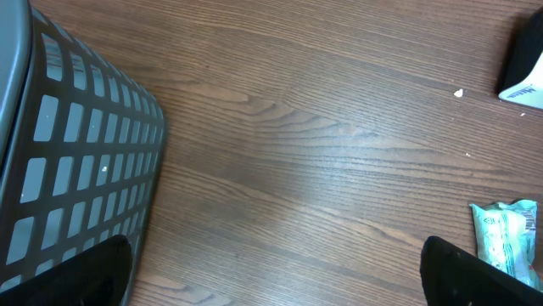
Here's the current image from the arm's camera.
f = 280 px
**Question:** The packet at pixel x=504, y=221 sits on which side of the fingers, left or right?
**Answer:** Right.

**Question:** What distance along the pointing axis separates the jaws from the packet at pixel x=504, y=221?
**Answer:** 21.4 centimetres.

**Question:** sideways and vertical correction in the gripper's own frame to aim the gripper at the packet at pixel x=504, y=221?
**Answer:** Right 30.6 centimetres and down 16.6 centimetres.

